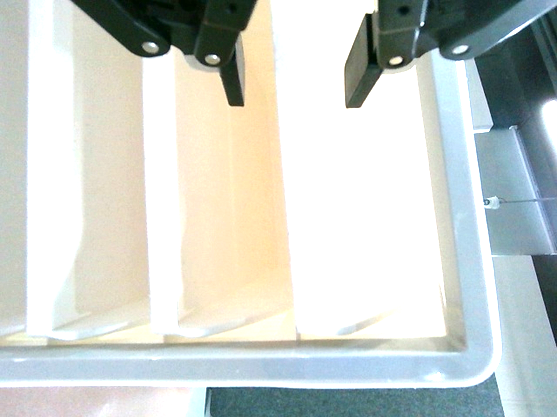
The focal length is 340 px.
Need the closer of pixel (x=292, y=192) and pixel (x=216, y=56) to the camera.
Pixel (x=216, y=56).
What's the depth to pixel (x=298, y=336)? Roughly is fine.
15 cm.
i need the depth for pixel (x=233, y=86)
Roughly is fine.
14 cm.
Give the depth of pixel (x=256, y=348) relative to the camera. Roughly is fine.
14 cm.
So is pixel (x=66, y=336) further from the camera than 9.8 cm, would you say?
Yes.
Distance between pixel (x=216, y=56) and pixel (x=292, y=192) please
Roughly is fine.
6 cm.
